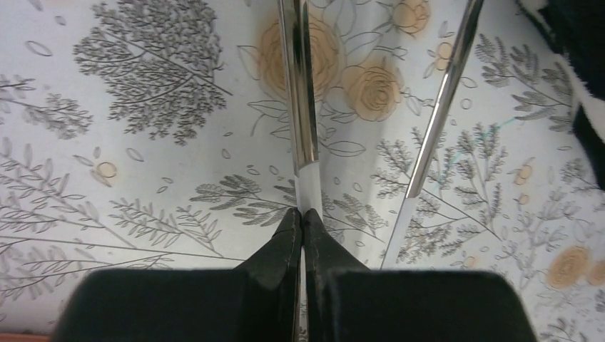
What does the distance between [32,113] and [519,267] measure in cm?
30.2

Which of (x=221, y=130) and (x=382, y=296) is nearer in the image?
(x=382, y=296)

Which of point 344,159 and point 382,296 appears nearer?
point 382,296

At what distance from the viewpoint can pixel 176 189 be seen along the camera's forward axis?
0.485ft

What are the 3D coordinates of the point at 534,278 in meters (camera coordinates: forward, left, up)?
(0.234, -0.176, -0.080)

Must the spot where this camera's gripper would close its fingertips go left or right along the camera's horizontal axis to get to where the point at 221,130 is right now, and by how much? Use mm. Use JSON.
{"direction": "left", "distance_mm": 38}

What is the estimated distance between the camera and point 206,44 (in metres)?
0.129

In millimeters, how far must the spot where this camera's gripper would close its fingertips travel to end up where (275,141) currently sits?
37

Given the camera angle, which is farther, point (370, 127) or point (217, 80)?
point (370, 127)

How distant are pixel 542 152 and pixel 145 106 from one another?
22.6 centimetres

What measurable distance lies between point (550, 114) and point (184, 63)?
0.205m

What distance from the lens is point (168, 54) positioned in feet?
0.418

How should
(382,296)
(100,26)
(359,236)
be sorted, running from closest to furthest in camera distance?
(382,296), (100,26), (359,236)

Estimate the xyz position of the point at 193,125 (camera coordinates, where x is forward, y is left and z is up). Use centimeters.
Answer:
(13.9, 5.1, 2.2)

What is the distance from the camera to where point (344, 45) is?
14.2 centimetres

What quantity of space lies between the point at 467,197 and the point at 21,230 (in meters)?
0.235

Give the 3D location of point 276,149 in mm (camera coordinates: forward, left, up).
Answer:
(152, 14, 12)

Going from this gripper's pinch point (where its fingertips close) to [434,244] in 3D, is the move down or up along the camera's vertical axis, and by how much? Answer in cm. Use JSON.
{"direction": "down", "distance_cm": 2.7}

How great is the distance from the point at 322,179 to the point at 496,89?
108 millimetres

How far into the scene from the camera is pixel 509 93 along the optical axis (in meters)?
0.171

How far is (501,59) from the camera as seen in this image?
16.3cm

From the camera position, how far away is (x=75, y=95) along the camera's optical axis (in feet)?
0.410

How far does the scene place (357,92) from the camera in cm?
15.1

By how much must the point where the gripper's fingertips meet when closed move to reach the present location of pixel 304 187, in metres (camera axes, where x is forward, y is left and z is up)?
(0.003, -0.001, 0.012)

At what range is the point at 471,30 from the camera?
15.3cm

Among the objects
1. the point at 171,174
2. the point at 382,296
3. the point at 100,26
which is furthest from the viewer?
the point at 171,174

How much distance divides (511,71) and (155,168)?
7.54 inches
